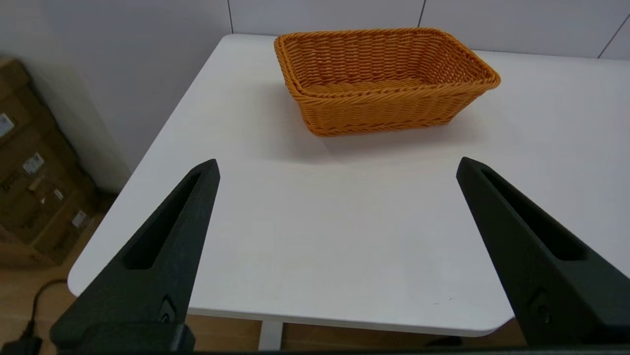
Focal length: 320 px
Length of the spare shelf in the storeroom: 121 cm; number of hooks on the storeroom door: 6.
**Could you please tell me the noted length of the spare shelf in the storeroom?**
121 cm

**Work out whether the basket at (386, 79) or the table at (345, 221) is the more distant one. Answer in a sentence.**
Comparing the basket at (386, 79) with the table at (345, 221), the object at greater depth is the basket.

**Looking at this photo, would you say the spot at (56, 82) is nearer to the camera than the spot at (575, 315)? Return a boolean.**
false

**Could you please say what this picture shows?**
The picture shows a wicker basket on a white table, seen between the two dark fingers of a gripper.

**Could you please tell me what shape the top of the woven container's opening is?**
Its opening is roughly rectangular with rounded corners.

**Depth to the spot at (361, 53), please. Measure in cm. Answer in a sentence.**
In camera coordinates, the spot at (361, 53) has a depth of 54.4 cm.

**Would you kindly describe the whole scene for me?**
An empty orange-brown woven basket sits near the back of a white table, against a pale panelled wall. Two dark gripper fingers reach in from the lower left and right. Cardboard boxes are stacked on the brown floor at the left.

